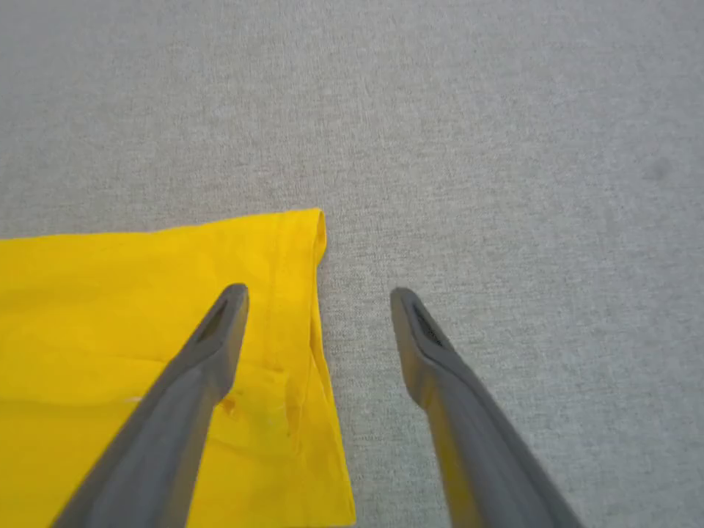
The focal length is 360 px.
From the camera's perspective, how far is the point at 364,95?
199 millimetres

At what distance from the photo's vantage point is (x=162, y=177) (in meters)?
0.180

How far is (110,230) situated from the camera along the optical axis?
16.9 centimetres

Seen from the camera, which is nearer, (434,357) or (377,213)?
(434,357)

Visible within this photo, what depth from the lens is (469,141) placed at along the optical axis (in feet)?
0.621

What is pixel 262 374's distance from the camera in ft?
0.446

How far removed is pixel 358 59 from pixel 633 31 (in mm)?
162

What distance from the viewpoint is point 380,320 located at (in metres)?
0.157

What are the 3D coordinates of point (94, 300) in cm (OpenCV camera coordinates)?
(-11.6, 1.7, 15.0)

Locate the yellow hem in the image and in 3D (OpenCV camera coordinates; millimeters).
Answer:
(300, 294), at (-21, 13, 148)

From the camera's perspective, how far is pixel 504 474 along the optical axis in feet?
0.196

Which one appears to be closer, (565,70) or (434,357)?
(434,357)

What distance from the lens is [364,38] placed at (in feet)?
0.711

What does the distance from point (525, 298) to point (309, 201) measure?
0.341 feet

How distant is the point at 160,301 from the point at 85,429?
0.063m

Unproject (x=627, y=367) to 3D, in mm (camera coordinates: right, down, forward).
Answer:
(110, 41, 156)

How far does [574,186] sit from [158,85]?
0.233 m

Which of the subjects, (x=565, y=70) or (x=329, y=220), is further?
(x=565, y=70)
